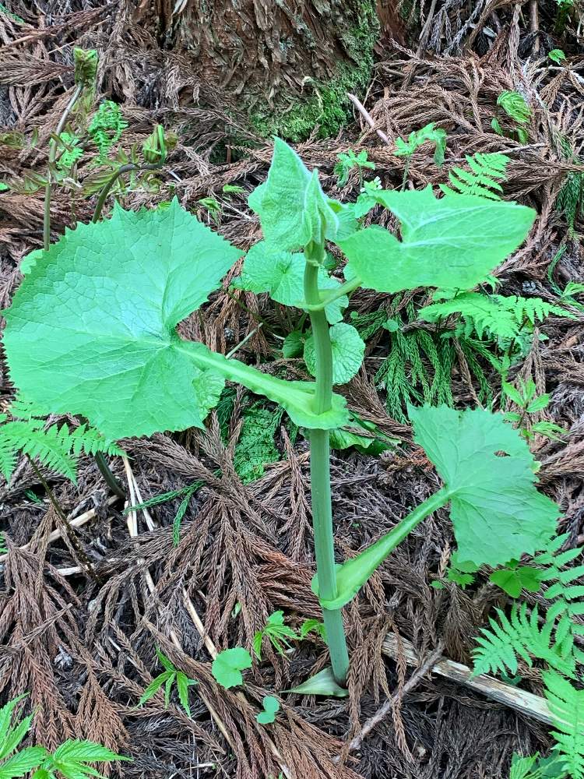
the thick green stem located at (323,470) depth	636 millimetres
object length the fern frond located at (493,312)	185 millimetres
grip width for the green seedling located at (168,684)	55 millimetres
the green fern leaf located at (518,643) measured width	92 millimetres
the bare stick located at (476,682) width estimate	17 millimetres
